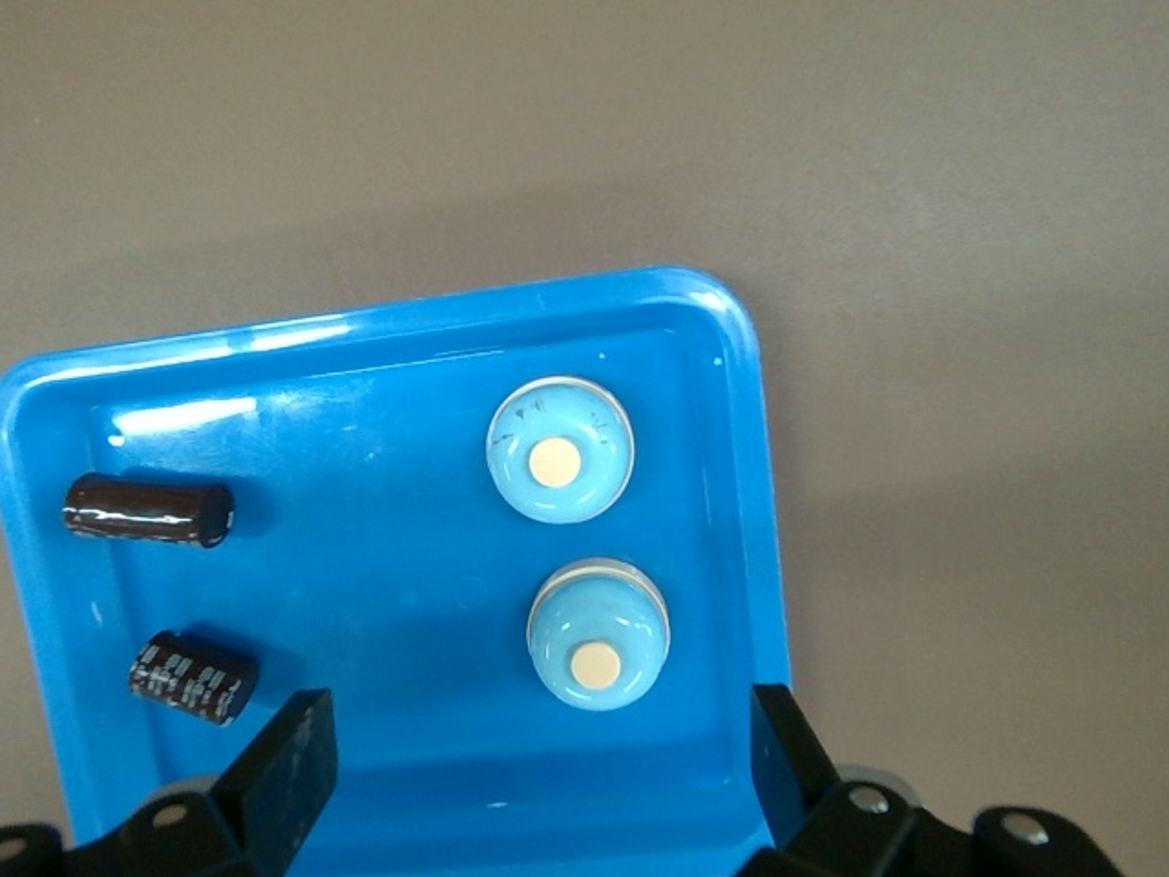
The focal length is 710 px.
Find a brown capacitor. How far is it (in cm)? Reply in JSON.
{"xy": [103, 507], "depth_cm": 30.5}
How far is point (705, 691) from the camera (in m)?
0.326
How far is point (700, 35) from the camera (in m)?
0.294
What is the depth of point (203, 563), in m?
0.333
